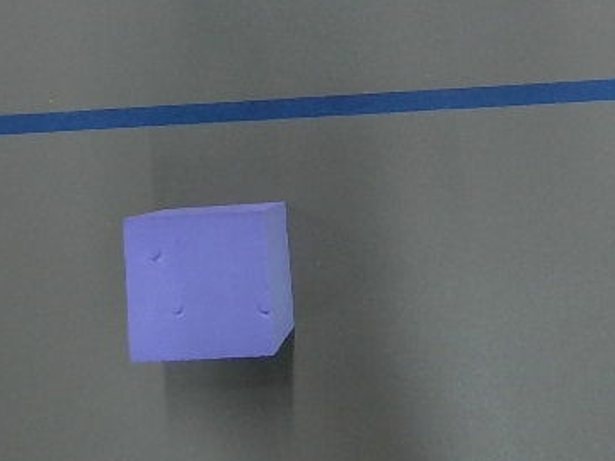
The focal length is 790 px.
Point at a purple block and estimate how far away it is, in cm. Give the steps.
Position in the image: (206, 269)
Endpoints: (204, 208), (212, 357)
Size in pixels = sqrt((212 - 204)^2 + (357 - 208)^2) = 149 px
Real size ≈ 6.2 cm
Distance from the camera = focal length * real size / size in pixels = 790 * 6.2 / 149 = 32.9 cm
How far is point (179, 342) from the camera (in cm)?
32.7
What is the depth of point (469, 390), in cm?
37.2
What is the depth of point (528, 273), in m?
0.373
